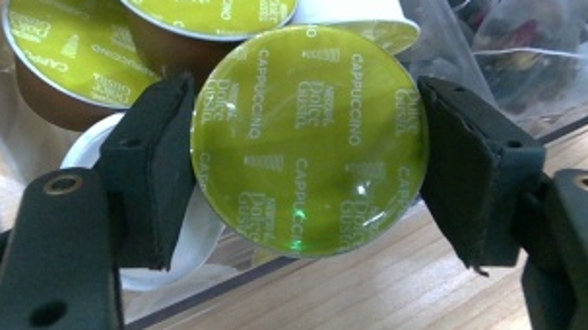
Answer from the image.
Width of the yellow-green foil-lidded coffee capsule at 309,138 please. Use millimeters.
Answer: 48 millimeters
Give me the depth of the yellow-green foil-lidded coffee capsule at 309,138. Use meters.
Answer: 0.085 meters
